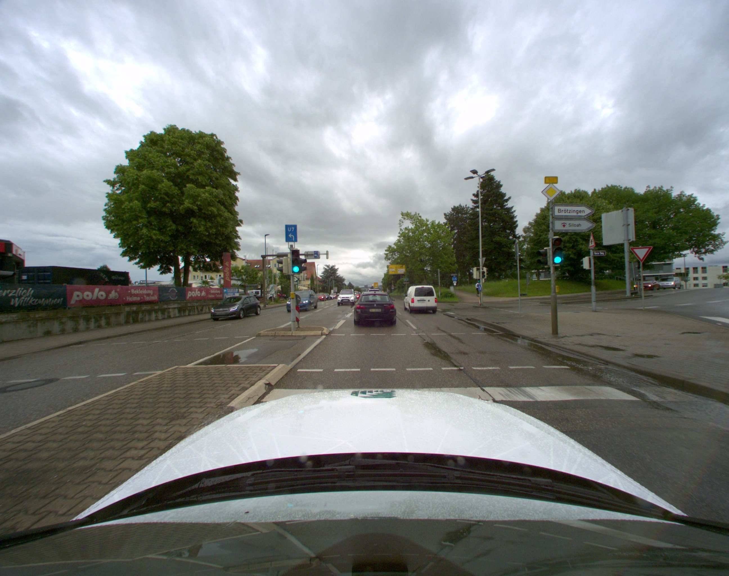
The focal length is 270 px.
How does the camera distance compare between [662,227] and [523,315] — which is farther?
[662,227]

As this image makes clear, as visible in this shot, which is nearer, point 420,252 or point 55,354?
point 55,354

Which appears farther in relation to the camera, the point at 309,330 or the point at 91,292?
the point at 91,292

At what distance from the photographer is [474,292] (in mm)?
42257

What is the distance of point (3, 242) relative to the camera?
2188 centimetres

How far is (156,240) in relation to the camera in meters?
22.9

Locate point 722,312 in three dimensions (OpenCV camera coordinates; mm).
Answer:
(14988, 1093, 11573)

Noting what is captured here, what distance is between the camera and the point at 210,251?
91.0ft

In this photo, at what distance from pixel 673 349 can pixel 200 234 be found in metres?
29.2

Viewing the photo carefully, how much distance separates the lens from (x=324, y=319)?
14.0m

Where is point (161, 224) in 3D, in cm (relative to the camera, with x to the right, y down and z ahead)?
(-1776, -518, 2331)

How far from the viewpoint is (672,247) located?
4453 cm

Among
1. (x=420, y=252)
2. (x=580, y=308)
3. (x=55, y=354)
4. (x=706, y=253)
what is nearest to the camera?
(x=55, y=354)

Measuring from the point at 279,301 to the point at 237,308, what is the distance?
2268 centimetres

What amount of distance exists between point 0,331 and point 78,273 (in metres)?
16.1

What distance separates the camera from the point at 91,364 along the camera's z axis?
631 cm

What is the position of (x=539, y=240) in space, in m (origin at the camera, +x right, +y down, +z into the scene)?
(25.45, -6.77, 40.99)

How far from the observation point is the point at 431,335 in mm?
9087

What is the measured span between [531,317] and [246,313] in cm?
1622

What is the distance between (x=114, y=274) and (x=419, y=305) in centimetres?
2714

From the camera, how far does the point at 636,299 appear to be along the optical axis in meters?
20.8

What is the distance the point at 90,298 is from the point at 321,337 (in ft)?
39.5

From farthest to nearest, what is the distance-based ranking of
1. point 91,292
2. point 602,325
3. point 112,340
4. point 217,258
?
1. point 217,258
2. point 91,292
3. point 112,340
4. point 602,325
